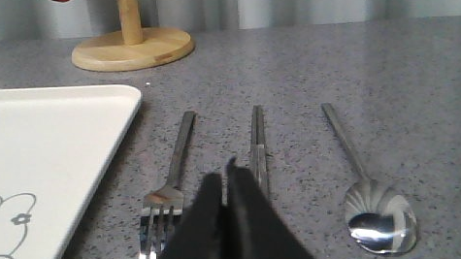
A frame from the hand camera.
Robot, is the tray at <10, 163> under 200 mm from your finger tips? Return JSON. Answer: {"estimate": false}
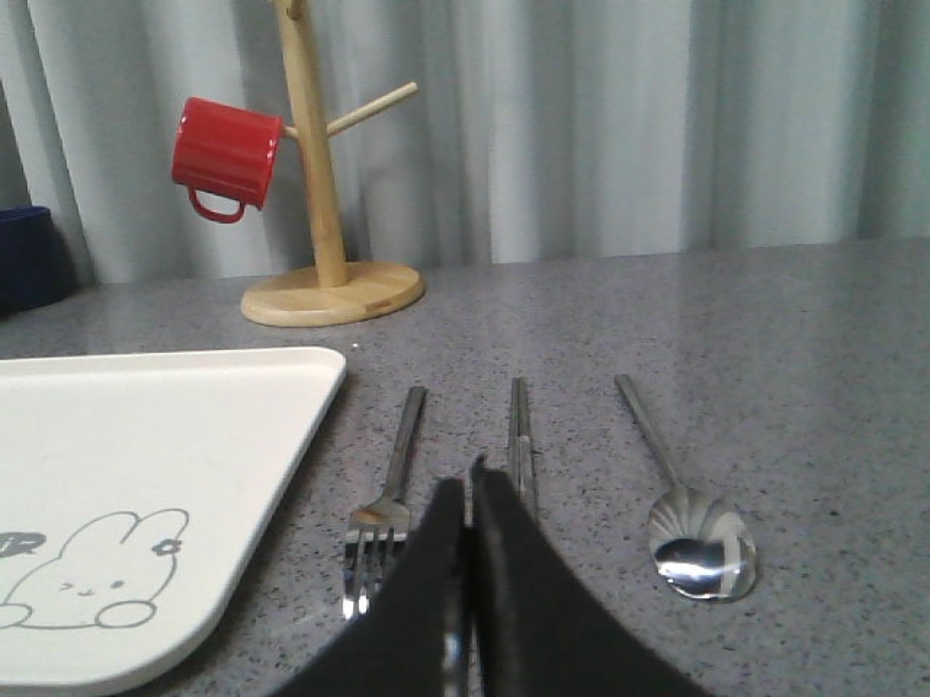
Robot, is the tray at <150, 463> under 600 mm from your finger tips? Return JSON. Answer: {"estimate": true}
